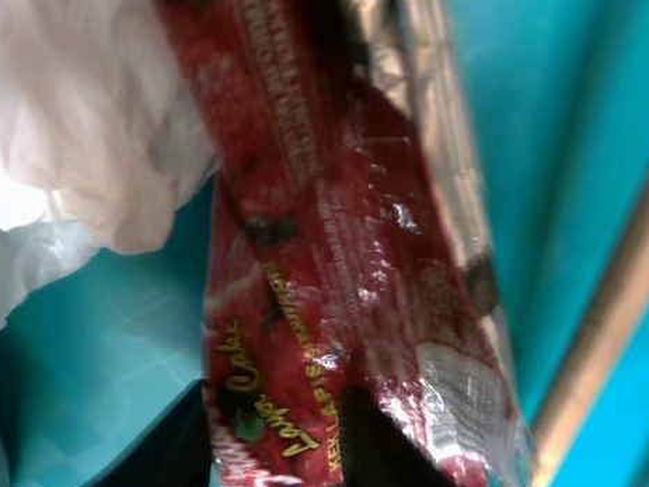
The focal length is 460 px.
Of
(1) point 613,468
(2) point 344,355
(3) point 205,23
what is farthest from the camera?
(1) point 613,468

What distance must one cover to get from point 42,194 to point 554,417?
97 millimetres

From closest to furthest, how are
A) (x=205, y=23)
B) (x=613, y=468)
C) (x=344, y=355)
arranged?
(x=205, y=23)
(x=344, y=355)
(x=613, y=468)

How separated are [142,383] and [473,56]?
9.6cm

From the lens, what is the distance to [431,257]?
0.081 m

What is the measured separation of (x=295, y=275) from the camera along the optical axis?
0.080 m

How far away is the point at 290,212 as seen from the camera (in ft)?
0.251

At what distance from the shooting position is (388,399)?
9.0 cm

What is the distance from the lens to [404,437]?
71 millimetres

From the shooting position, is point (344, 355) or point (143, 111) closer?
point (143, 111)

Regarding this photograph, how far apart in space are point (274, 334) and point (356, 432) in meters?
0.022

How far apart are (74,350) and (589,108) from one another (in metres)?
0.115

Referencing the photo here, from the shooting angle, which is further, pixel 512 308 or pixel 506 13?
pixel 512 308

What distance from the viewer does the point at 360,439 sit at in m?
0.074

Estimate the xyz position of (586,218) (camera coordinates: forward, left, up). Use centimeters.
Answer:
(9.7, -5.2, 0.5)

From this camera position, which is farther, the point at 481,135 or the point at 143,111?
the point at 481,135

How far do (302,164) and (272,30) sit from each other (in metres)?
0.020

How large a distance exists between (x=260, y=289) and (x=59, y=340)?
0.169 feet

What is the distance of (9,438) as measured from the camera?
4.10 inches

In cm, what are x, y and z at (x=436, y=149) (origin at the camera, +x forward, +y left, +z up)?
(7.8, -1.9, 1.6)

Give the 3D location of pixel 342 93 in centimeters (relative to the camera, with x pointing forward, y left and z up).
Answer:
(7.1, -0.3, 2.3)

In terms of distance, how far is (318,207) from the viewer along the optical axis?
0.077 meters

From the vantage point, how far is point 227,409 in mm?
84
